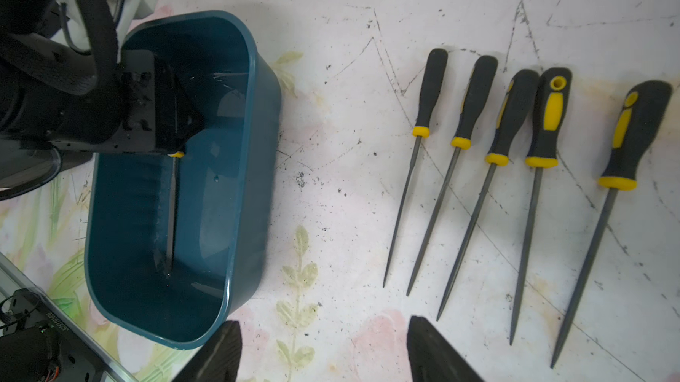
**Align with the file at pixel (172, 208): left or right?
a) right b) left**
b) left

**gripper to the base plate at pixel (63, 343): go left or go right?
a) left b) right**
a) left

**Ignoring left-right and up-down, how far ahead of the fingers along the gripper's pointing direction is the base plate at pixel (63, 343)?
a) 8.9 cm b) 14.2 cm**
b) 14.2 cm

**In the image, to point at the base plate at pixel (63, 343), up or down for the end effector?
a) down b) up**
a) down

